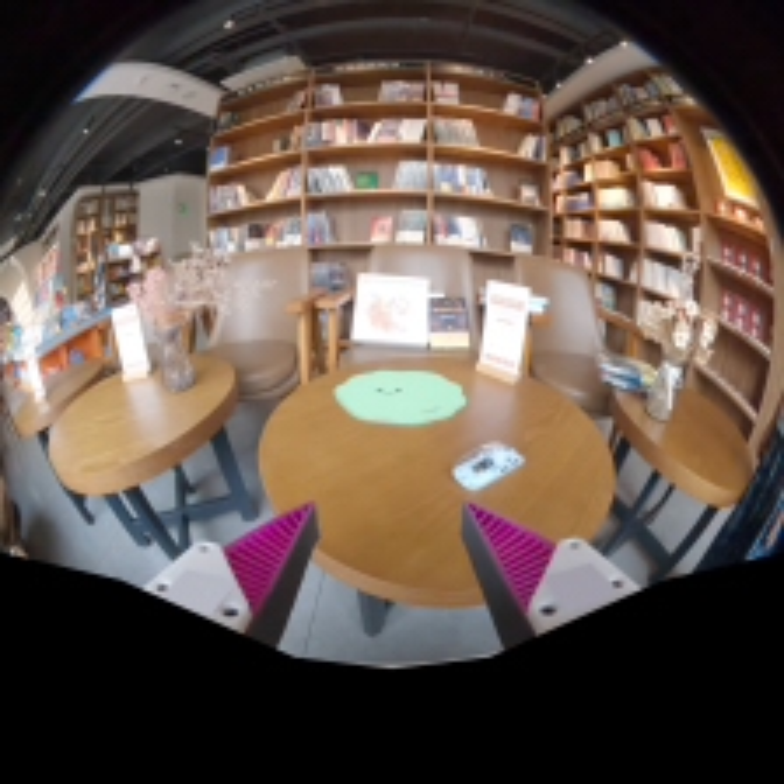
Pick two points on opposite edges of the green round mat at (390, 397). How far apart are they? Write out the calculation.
True size ≈ 24.9 cm
Endpoints: (337, 397), (463, 397)
Size in pixels = 463 - 337 = 126 px
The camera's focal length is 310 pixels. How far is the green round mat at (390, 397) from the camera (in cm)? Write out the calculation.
Distance = focal length · true size / size in pixels = 310 · 24.9 / 126 = 61.3 cm
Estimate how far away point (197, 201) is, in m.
4.991
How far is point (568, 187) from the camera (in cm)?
266.7
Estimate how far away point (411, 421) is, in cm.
52.0
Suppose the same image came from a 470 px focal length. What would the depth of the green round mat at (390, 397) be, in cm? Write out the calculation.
Distance = focal length · true size / size in pixels = 470 · 24.9 / 126 = 92.9 cm
